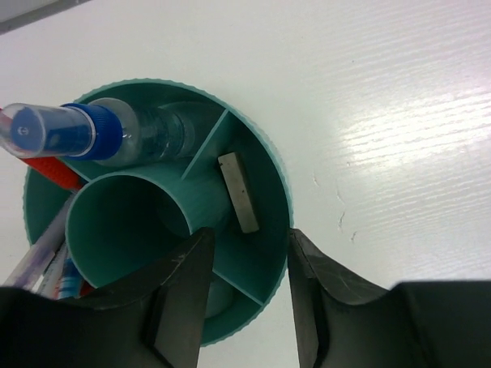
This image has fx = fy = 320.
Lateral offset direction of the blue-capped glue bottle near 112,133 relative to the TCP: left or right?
left

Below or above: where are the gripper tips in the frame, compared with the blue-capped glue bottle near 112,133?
below

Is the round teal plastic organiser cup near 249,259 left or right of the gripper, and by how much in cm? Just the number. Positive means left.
+0.2

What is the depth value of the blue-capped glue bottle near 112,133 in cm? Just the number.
13.2

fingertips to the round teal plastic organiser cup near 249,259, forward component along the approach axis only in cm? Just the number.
1.5

